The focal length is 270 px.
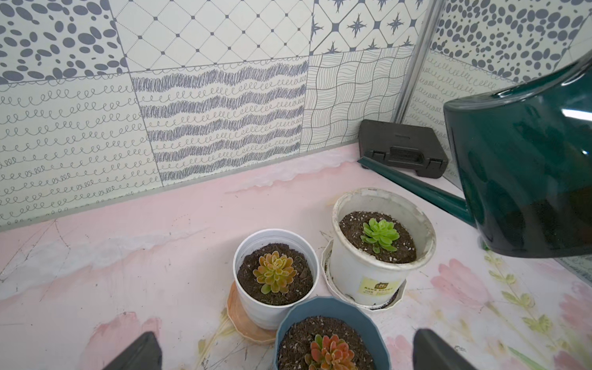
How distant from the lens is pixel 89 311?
435 mm

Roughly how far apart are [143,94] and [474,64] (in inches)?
32.65

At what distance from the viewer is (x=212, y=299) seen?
18.50 inches

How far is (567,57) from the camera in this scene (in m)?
0.579

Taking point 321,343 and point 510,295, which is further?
point 510,295

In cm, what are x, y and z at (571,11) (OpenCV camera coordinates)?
(54.7, -32.2, 56.1)

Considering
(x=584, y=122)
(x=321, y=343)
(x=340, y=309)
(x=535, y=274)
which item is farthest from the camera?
(x=535, y=274)

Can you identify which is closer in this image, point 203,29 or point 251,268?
point 251,268

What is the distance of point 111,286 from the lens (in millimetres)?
471

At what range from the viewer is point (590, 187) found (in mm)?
225

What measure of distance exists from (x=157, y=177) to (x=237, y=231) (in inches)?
10.49

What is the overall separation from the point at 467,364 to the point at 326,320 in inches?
12.83

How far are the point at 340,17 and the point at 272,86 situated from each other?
22.8 cm

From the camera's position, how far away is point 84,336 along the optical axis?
1.333 feet

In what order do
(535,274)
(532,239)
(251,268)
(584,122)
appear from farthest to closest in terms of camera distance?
1. (535,274)
2. (251,268)
3. (532,239)
4. (584,122)

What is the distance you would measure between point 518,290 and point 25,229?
1022 millimetres

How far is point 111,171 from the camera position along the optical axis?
24.05 inches

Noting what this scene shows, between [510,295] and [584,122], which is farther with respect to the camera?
[510,295]

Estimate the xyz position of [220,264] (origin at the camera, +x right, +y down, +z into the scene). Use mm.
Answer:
(-152, 150, 524)

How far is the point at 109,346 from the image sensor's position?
399 millimetres

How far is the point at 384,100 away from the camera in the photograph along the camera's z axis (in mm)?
918

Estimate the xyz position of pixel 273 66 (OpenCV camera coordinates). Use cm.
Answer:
(-5.7, -27.1, 66.2)

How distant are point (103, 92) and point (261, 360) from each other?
55.0 centimetres
